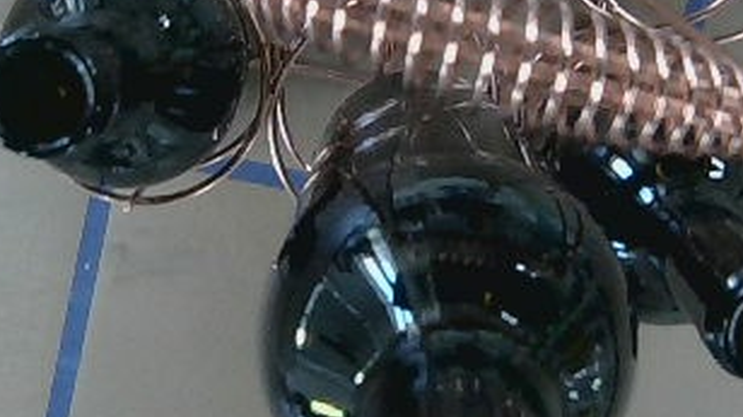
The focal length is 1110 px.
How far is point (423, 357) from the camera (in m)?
0.170
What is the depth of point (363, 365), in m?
0.184
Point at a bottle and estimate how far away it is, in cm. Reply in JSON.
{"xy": [114, 71], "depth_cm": 24.2}
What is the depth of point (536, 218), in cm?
19.9
